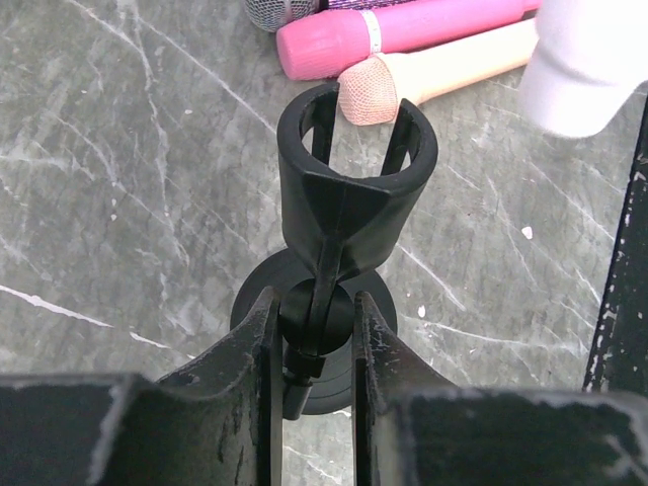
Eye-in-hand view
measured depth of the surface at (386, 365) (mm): 83
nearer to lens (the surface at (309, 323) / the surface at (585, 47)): surface at (585, 47)
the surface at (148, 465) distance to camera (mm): 33
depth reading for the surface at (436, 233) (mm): 327
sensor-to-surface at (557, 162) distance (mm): 347
